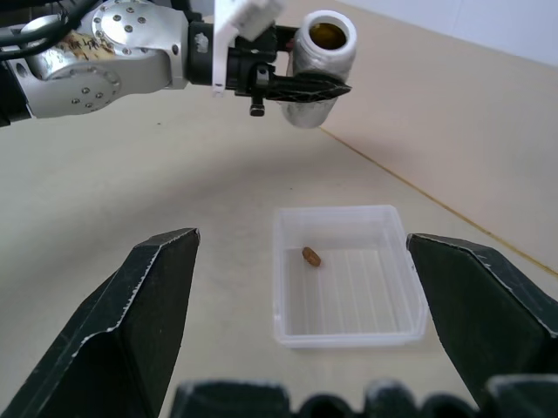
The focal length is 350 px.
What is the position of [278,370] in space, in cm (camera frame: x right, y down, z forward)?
(0.3, 11.1, 23.3)

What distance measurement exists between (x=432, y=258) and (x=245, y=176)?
297mm

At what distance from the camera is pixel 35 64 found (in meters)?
0.23

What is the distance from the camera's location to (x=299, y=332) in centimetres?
25.1

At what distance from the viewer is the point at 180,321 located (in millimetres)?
85

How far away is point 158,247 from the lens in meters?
0.07

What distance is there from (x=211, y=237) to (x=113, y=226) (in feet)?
0.32

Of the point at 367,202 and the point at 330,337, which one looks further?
the point at 367,202

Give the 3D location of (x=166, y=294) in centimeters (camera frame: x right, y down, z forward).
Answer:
(-2.4, 1.9, 7.6)

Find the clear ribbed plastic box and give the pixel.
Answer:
[349,286]

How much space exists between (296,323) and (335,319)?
2.9 cm

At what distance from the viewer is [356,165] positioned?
0.38 m

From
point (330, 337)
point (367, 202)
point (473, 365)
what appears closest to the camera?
point (473, 365)

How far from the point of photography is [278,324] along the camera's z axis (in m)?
0.25

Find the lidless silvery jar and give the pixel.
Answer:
[320, 64]

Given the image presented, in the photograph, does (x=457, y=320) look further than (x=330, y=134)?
No

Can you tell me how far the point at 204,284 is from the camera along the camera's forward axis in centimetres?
28.1

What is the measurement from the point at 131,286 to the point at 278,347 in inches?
7.93

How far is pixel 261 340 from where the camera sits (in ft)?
0.81
